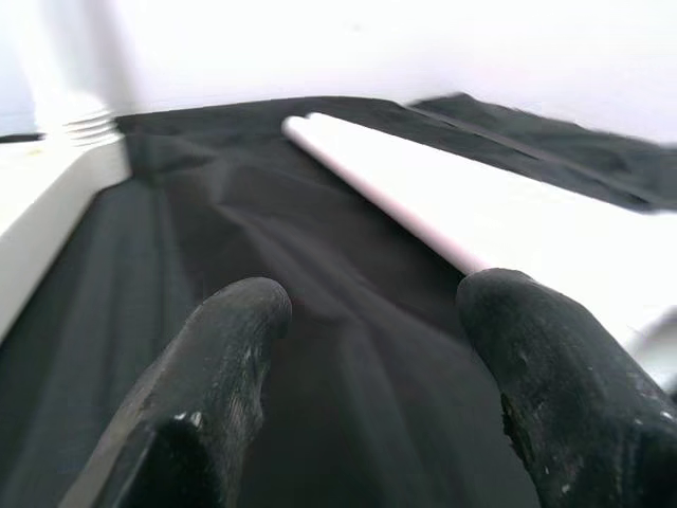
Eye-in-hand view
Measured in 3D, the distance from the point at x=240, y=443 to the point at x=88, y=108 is 379 mm.
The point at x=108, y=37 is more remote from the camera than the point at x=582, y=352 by 295 mm.
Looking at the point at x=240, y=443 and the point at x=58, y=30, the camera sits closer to the point at x=240, y=443.
